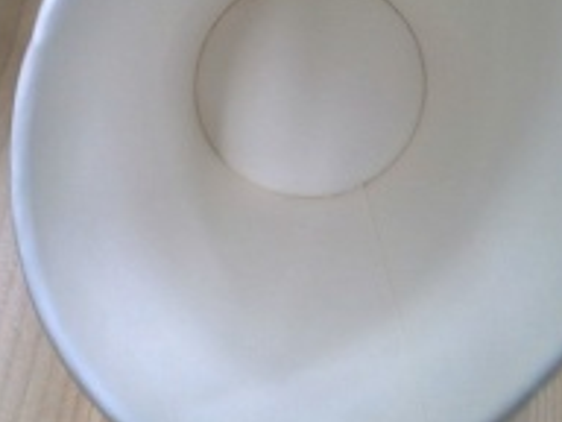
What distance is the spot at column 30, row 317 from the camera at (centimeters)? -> 18.5 centimeters
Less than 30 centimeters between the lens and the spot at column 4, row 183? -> yes
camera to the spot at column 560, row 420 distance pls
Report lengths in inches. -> 8.3 inches
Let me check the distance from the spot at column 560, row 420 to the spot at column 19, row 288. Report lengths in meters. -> 0.171 meters
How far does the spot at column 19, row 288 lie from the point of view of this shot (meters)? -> 0.187 meters
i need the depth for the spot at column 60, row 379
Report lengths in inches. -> 7.2 inches
